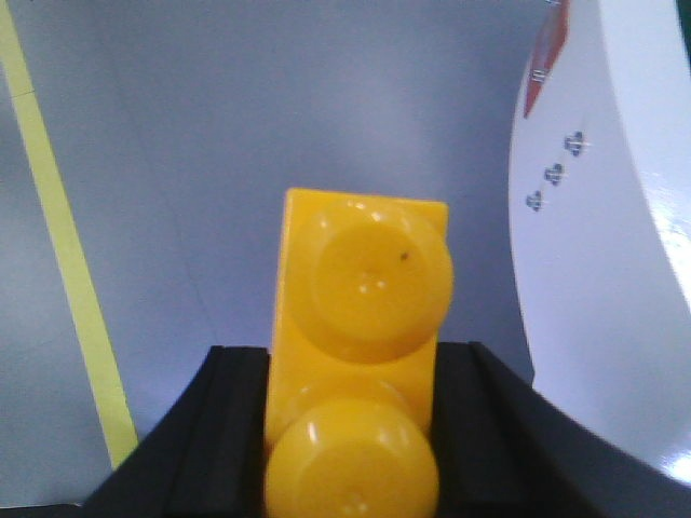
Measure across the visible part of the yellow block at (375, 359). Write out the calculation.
Real size ≈ 3.1 cm
Edges: (272, 352), (433, 364)
Size in pixels = √((433 − 272)² + (364 − 352)²) = 161 px
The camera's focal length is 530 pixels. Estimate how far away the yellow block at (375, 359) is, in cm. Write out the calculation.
Distance from the camera = focal length × real size / size in pixels = 530 × 3.1 / 161 = 10.2 cm
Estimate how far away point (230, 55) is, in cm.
150.2
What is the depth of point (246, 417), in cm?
9.7
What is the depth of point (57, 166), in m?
1.292
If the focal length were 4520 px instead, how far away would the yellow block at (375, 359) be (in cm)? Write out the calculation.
Distance from the camera = focal length × real size / size in pixels = 4520 × 3.1 / 161 = 87.0 cm
